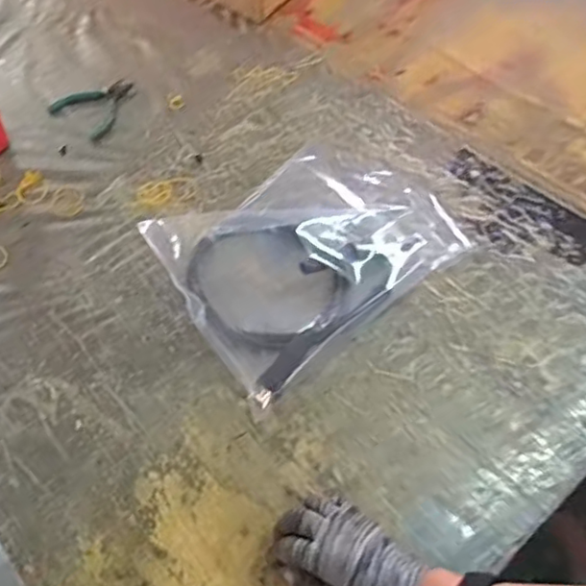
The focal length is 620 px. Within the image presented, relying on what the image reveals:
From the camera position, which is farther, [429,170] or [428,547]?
[429,170]

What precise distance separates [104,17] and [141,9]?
0.061 m

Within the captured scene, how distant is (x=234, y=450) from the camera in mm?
585

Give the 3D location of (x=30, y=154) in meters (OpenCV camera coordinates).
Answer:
(-0.351, -0.186, 0.782)

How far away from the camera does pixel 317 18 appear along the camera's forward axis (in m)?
1.014

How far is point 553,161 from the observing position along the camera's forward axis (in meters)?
0.866

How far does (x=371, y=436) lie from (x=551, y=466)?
0.158 m

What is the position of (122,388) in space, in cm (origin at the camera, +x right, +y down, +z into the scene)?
(-17.6, 9.9, 60.7)

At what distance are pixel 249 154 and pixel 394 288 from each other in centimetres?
26.5

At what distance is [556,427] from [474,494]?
112mm

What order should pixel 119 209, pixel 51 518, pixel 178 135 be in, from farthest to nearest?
1. pixel 178 135
2. pixel 119 209
3. pixel 51 518

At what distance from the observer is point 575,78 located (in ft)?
3.114

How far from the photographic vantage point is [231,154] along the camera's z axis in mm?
809

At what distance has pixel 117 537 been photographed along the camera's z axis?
1.727 feet

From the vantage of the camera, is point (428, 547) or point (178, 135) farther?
point (178, 135)

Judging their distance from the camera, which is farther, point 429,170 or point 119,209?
point 429,170

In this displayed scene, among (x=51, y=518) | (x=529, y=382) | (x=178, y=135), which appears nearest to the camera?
(x=51, y=518)

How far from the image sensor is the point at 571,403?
65.2cm

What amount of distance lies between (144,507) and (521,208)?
55.5 cm

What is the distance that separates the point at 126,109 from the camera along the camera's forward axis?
848 millimetres

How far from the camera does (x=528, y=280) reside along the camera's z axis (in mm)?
735

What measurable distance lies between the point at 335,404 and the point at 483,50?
0.605 metres

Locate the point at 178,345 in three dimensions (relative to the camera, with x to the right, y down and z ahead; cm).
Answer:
(-12.4, 5.6, 64.3)
